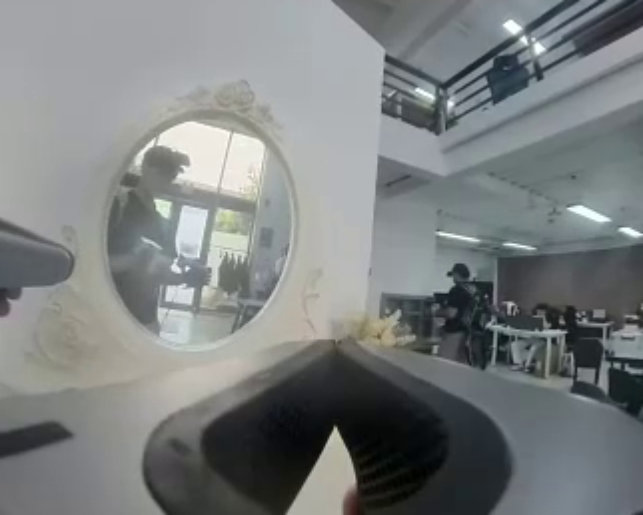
the surface at 182,146 distance to camera (feet): 2.2
the surface at 610,266 vs the surface at 616,124 farther: surface at 610,266
the surface at 414,60 observed depth (feet): 13.9
distance from camera to the surface at 226,208 (feet): 2.4
depth reading for the surface at 562,328 (feet): 14.3
distance from camera to the surface at 368,242 (feet): 2.9
3D distance between the surface at 182,146 and the surface at 562,328 (feet): 19.7
